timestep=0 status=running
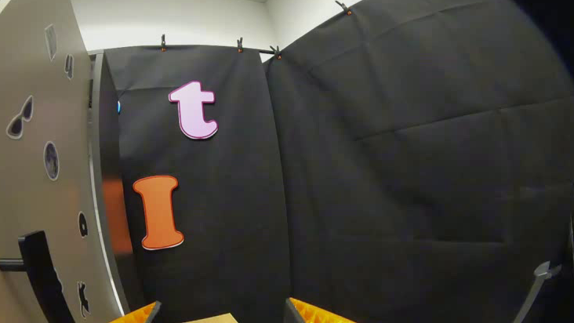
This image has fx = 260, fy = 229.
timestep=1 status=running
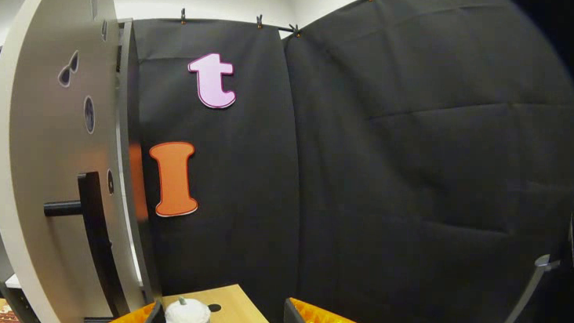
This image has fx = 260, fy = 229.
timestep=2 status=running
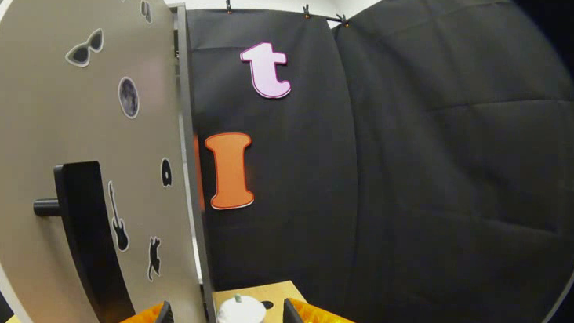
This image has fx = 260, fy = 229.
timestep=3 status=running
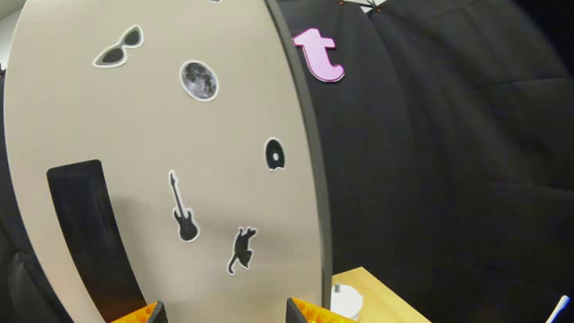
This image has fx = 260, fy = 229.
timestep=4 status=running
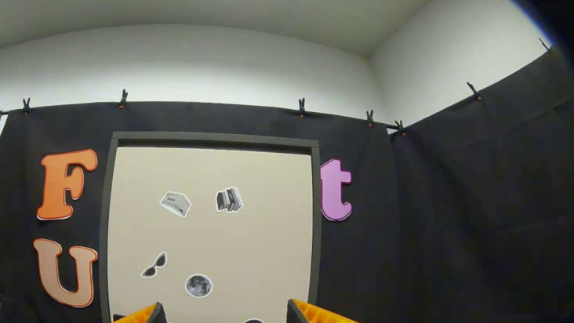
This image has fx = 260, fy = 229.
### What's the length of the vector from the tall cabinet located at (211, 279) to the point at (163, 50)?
Around 178.9 centimetres

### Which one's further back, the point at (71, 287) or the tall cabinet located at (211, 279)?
The point at (71, 287)

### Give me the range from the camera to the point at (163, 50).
Around 151.5 centimetres

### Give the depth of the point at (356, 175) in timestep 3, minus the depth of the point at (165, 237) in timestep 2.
69.3 centimetres

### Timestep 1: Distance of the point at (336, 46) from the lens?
Around 98.4 centimetres

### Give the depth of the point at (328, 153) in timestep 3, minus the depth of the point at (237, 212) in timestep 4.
52.0 centimetres

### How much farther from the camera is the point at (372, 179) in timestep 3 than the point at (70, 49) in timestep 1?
84.9 centimetres

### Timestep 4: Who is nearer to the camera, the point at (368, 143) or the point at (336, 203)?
The point at (336, 203)

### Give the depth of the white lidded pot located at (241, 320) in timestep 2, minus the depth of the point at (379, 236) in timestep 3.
-47.9 centimetres

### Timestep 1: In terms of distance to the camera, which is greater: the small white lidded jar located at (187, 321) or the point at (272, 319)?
The point at (272, 319)

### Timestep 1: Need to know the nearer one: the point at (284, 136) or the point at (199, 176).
The point at (199, 176)

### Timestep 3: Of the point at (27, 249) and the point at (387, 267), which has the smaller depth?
The point at (27, 249)

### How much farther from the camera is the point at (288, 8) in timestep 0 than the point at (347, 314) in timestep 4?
81.7 centimetres

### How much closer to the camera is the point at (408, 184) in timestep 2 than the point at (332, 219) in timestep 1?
13.7 centimetres

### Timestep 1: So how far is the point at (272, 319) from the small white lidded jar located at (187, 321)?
Around 73.7 centimetres

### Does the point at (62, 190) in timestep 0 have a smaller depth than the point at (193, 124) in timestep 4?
Yes

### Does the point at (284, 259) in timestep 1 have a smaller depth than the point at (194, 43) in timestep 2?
No

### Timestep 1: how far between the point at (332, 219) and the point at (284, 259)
Around 32.4 centimetres

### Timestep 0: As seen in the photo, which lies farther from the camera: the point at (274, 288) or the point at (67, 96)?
The point at (274, 288)

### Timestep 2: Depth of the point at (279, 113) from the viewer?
Around 99.4 centimetres

